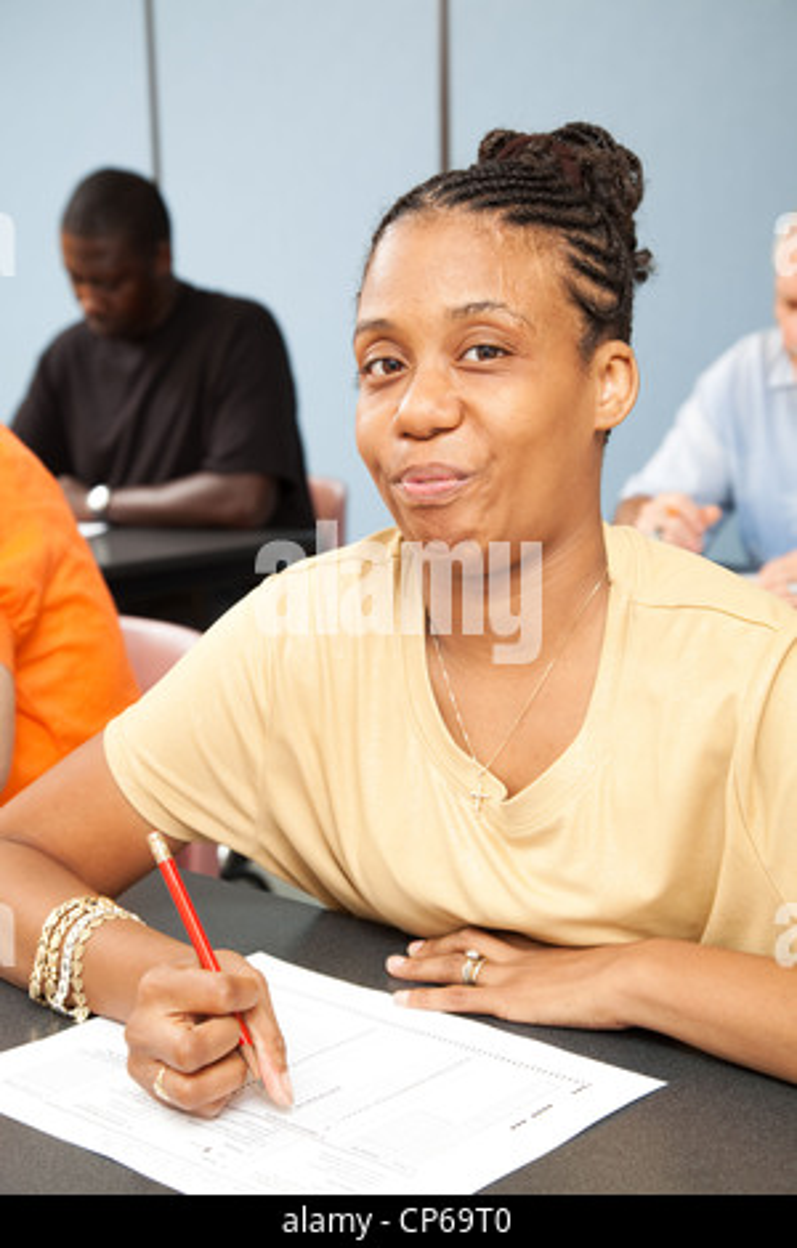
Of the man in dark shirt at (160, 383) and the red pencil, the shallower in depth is the red pencil.
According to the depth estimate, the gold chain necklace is 1.45 m from the camera.
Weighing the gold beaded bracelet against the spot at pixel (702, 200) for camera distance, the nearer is the gold beaded bracelet.
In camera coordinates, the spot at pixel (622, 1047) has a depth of 1.30 m.
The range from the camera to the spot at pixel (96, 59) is 4.75 m.
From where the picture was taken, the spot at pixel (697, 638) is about 1.39 m away.
